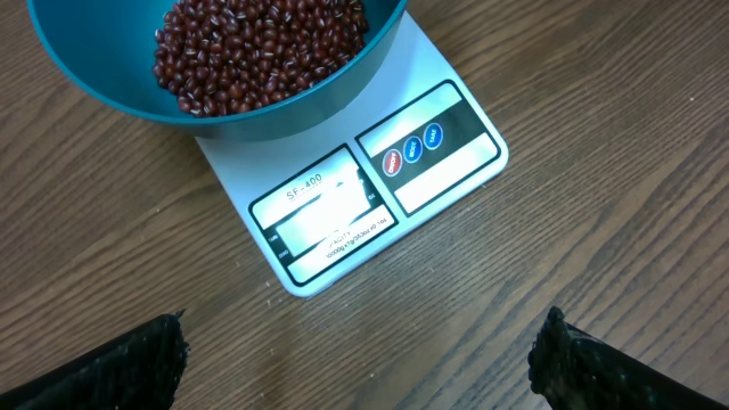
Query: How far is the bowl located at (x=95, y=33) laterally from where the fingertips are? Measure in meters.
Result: left by 0.129
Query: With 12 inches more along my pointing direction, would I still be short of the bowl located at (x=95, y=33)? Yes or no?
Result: no
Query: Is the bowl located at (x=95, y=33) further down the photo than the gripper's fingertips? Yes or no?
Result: no
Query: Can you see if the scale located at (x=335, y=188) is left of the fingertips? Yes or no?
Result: yes
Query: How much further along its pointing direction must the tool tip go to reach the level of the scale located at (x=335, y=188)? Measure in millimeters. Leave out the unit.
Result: 124
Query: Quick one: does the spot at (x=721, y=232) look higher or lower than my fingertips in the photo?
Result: higher
